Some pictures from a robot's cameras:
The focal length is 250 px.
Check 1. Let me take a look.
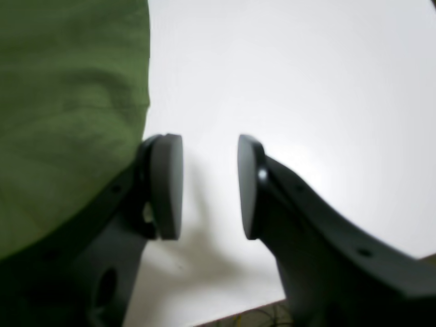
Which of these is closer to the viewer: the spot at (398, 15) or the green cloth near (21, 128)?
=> green cloth near (21, 128)
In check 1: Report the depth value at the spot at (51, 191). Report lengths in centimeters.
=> 19.5
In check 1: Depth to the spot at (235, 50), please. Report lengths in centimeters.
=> 22.7
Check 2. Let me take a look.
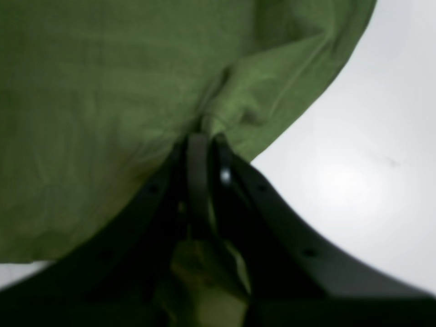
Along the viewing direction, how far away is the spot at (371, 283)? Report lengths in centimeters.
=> 5.2
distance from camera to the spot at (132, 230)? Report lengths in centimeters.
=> 6.5
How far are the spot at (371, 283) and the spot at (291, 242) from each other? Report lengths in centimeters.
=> 1.7
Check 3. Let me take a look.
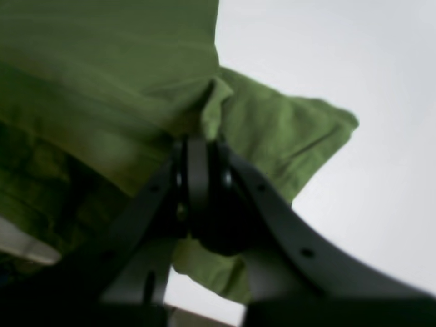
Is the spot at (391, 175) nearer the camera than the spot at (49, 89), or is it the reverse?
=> spot at (49, 89)
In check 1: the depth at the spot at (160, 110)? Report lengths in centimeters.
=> 22.0
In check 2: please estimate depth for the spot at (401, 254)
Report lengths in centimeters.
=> 19.5
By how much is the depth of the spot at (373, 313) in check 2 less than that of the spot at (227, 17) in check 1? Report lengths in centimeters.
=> 18.9
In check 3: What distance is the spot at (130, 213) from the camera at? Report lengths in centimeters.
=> 7.2
